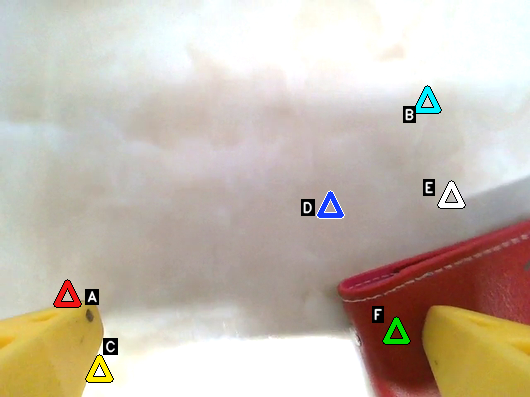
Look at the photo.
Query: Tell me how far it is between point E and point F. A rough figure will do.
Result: 0.05 meters
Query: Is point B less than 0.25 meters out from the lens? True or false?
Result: true
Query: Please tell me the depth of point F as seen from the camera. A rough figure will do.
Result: 0.10 meters
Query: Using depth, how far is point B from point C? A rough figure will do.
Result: 0.14 meters
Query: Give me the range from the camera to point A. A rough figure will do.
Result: 0.10 meters
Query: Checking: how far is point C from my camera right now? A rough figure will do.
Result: 0.11 meters
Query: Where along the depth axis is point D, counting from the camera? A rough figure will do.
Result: 0.10 meters
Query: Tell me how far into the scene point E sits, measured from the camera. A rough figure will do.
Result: 0.10 meters
